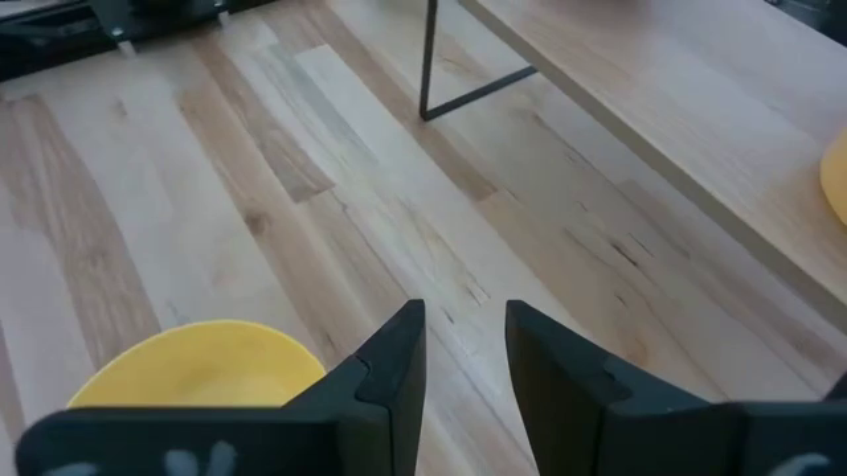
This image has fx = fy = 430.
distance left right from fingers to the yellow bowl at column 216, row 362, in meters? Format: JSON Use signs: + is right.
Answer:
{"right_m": -0.117}
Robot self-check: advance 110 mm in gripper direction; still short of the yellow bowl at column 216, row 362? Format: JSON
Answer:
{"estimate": false}
